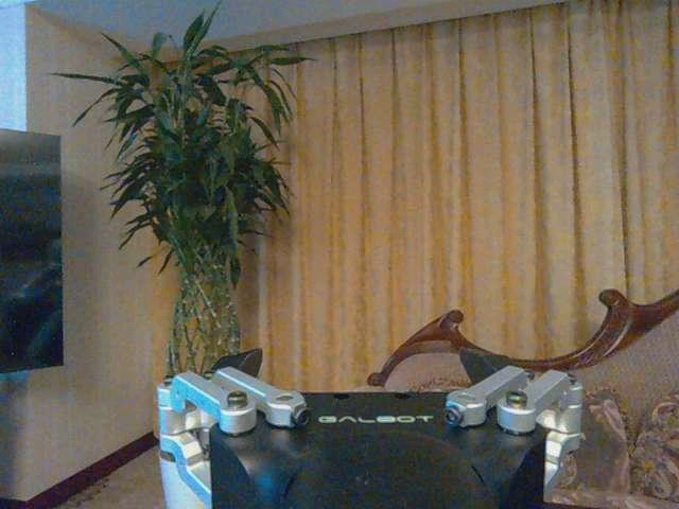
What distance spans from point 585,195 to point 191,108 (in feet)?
6.165

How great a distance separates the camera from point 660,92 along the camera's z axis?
1.942m

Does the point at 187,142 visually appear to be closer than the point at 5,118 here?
Yes

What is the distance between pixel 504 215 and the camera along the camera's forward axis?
207.4 cm

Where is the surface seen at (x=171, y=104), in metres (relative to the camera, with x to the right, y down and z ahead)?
(-0.676, -0.619, 1.648)

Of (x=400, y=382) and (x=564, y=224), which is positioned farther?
(x=564, y=224)

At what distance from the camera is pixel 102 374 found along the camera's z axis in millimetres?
2217

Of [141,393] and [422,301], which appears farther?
[141,393]

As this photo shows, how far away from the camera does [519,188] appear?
2060mm

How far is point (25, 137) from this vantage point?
1643mm

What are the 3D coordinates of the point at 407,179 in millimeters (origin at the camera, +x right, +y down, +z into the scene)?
(350, -425, 2203)

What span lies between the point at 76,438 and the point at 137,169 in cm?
141.8

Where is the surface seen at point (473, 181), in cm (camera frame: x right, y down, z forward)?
(67.0, -39.8, 211.5)

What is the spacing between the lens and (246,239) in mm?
2337

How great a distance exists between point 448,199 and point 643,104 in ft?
3.263

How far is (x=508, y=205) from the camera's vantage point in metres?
2.070

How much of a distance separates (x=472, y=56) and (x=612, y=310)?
1.414 m

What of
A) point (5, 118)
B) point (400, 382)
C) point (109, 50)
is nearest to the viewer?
point (400, 382)

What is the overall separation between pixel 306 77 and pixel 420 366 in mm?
1703

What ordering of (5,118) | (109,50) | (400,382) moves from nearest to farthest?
(400,382)
(5,118)
(109,50)

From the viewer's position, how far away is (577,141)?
6.494 feet

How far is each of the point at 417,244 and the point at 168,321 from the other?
1.526 metres

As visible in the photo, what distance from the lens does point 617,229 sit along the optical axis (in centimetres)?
193.9
